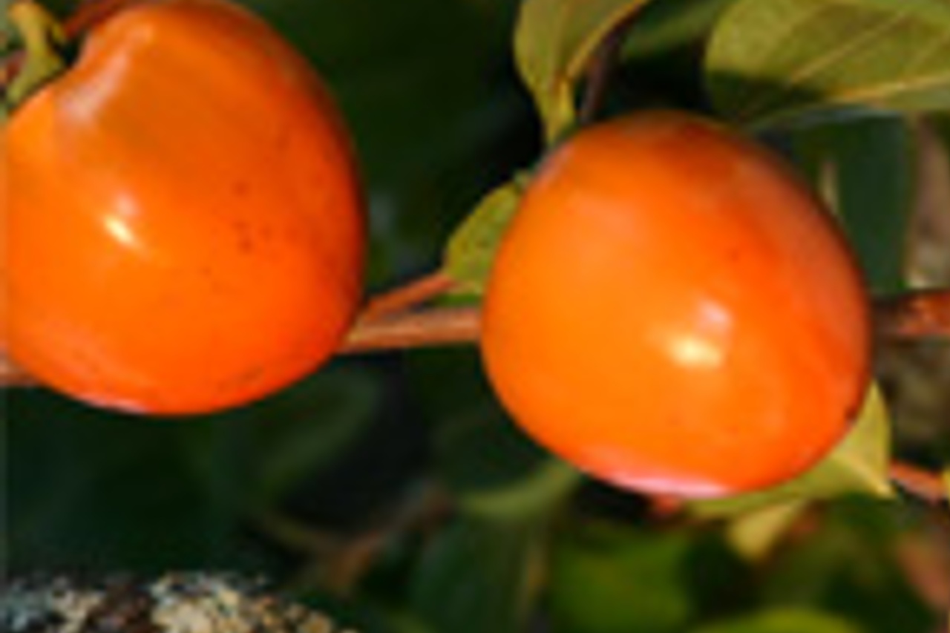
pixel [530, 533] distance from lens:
0.691 m
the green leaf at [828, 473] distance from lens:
0.516 m
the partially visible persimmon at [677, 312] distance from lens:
0.411 m
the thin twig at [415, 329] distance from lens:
0.463 m
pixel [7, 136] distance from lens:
0.418 m
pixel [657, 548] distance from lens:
0.750 m
